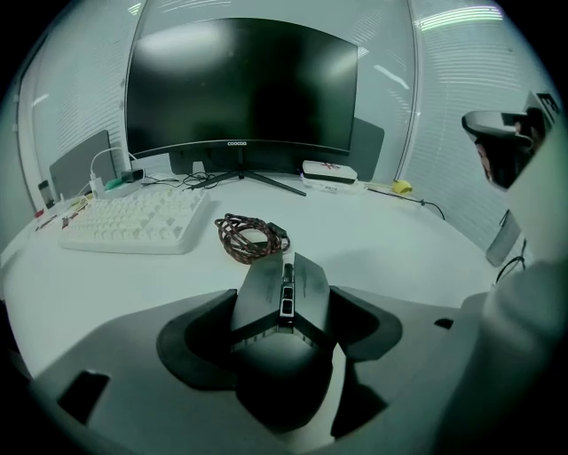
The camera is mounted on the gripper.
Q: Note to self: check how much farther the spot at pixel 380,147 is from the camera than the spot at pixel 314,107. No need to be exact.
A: The spot at pixel 380,147 sits 18 cm further back.
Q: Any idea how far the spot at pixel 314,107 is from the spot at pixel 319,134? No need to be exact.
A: It comes to 7 cm.
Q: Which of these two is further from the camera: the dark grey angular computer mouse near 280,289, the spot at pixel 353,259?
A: That would be the spot at pixel 353,259.
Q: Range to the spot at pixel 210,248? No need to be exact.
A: About 15 cm.
